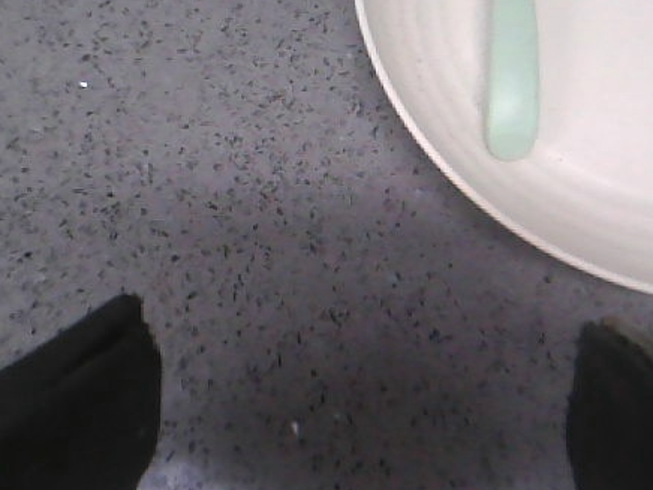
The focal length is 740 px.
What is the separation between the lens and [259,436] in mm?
225

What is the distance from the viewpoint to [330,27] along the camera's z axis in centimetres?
25.6

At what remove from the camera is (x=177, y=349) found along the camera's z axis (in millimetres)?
232

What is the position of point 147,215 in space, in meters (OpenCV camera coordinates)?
(-0.057, -0.010, 0.242)

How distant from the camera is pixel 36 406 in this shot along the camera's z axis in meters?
0.079

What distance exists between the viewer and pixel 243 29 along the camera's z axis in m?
0.256

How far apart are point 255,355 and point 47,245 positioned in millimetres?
75

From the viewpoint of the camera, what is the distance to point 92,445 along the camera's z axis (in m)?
0.093

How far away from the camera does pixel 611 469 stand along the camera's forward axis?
10.1 centimetres

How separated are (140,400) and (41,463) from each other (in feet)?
0.098

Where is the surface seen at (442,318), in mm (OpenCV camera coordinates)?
(36, 23, 231)

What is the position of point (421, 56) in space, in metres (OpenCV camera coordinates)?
(0.031, -0.061, 0.235)

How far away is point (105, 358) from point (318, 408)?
0.139m

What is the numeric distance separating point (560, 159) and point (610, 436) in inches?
6.14

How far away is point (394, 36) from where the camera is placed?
227 millimetres

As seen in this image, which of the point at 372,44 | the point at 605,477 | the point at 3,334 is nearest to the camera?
the point at 605,477

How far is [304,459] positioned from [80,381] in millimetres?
145

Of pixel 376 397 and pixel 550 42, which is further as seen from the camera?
pixel 550 42

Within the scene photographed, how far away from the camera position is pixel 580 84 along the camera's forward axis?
24.7 centimetres

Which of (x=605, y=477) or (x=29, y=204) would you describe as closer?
(x=605, y=477)

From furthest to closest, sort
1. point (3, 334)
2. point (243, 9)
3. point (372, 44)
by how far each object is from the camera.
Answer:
point (243, 9) → point (3, 334) → point (372, 44)

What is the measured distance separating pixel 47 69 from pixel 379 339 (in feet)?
0.470
